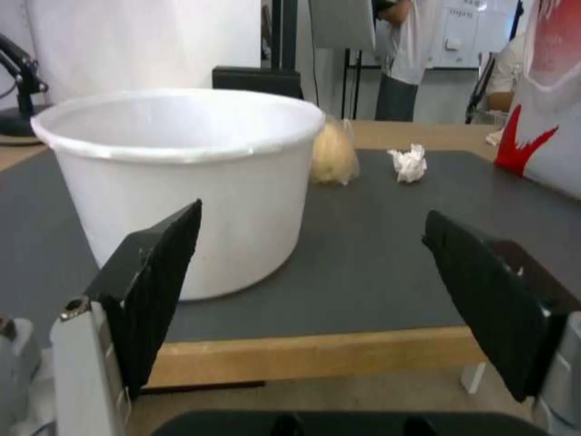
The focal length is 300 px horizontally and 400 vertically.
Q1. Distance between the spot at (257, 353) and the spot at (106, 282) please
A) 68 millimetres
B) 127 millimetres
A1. B) 127 millimetres

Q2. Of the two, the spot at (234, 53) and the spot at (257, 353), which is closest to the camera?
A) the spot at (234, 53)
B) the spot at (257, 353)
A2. B) the spot at (257, 353)

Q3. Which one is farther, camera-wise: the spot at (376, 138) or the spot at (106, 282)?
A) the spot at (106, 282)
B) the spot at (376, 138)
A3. B) the spot at (376, 138)

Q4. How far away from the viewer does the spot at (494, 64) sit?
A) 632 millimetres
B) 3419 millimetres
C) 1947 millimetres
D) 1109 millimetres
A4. C) 1947 millimetres

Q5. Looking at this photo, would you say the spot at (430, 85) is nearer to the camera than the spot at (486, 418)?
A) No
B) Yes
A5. A) No

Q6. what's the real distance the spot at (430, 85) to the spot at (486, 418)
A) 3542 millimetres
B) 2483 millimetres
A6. A) 3542 millimetres

